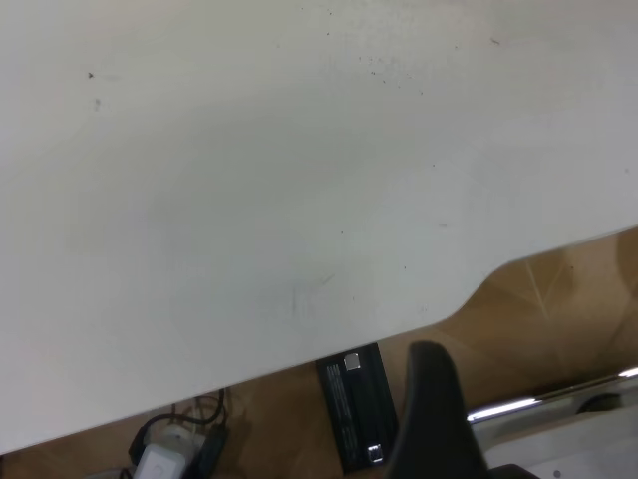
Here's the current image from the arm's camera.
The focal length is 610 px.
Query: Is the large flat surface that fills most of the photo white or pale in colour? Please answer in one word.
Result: Yes
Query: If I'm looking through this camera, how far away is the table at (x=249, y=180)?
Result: The table at (x=249, y=180) is at a depth of 41.8 cm.
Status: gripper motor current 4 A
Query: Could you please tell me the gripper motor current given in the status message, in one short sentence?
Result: The gripper motor current is 4 A.
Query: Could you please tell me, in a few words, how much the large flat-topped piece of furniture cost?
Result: Sorry, the photo can't show that.
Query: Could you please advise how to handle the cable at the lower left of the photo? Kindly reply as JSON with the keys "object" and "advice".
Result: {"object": "cable", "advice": "Hold it gently, avoid pulling or snagging it, and do not bend it sharply."}
